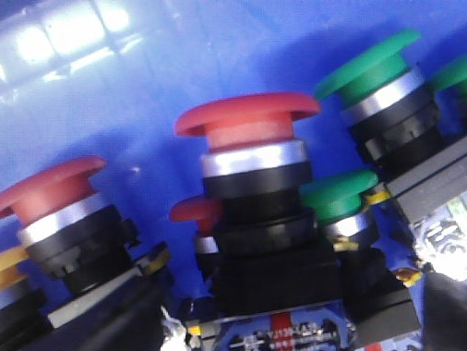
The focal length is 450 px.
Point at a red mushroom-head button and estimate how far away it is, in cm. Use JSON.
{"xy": [258, 119], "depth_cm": 10.9}
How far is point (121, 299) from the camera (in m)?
0.10
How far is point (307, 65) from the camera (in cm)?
16.6
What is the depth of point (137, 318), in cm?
9.9
